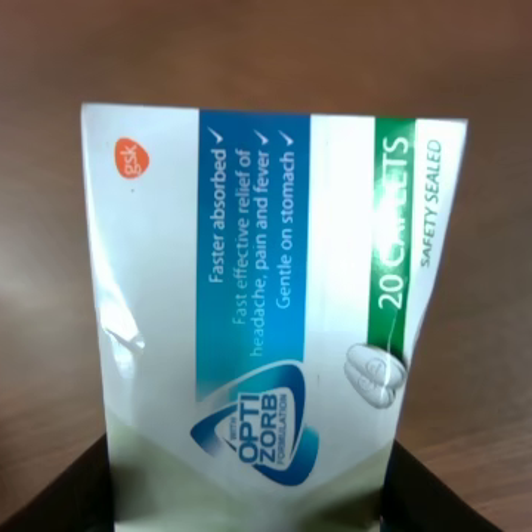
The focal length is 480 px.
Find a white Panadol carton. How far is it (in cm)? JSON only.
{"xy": [269, 213], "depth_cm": 6.2}
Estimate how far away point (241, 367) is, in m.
0.06
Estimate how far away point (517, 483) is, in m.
0.18
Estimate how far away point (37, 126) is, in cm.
17.4
